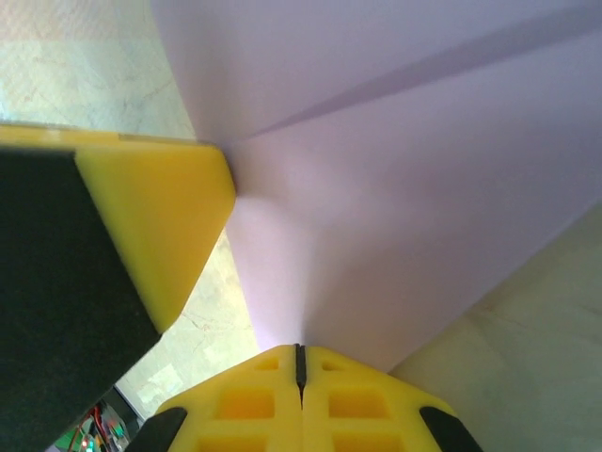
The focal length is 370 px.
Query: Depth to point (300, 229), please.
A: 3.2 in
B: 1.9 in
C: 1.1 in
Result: A
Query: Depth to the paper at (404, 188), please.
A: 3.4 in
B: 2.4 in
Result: B
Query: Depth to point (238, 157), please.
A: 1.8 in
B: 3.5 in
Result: B
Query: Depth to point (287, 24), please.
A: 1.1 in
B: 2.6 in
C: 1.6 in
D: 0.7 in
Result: B
